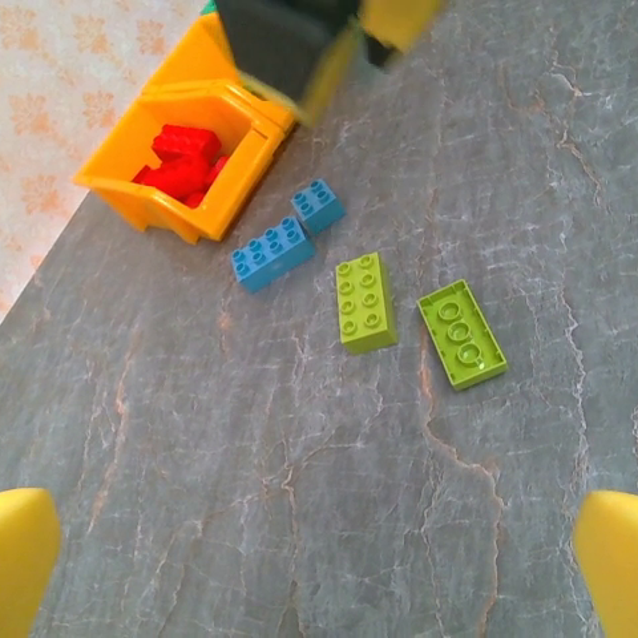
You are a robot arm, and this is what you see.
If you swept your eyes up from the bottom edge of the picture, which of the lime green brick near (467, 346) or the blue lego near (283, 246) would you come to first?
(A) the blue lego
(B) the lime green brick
(B) the lime green brick

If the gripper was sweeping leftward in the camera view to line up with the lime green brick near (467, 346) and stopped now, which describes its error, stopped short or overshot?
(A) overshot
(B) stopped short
(A) overshot

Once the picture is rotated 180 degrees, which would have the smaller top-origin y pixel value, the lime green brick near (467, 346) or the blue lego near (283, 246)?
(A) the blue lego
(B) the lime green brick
(B) the lime green brick

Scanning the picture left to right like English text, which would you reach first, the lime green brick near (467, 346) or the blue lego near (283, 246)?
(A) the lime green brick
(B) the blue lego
(B) the blue lego

